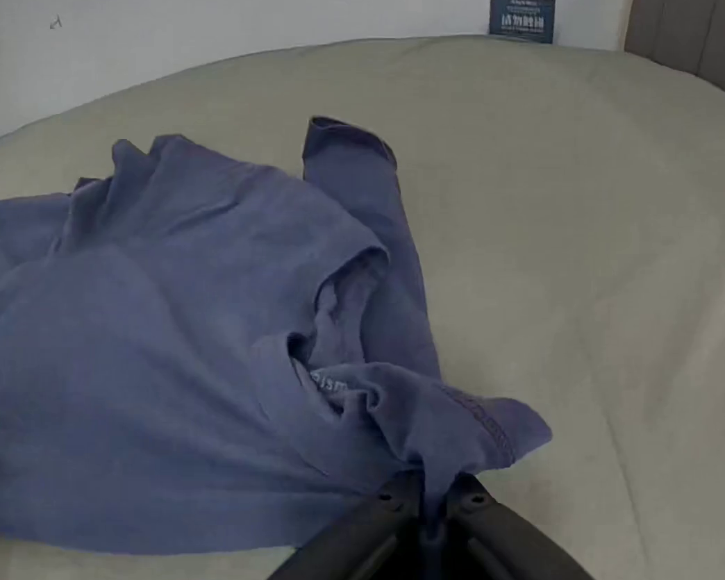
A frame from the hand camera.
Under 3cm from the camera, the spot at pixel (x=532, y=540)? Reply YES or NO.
NO
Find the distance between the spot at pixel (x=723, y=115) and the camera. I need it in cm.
Approx. 35.8cm
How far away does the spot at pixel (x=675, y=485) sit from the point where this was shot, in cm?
Approx. 12.0cm
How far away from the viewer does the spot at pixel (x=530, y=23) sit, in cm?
Approx. 81.2cm
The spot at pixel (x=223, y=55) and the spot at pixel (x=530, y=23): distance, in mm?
Approx. 795mm
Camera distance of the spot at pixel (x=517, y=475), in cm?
Approx. 14.2cm
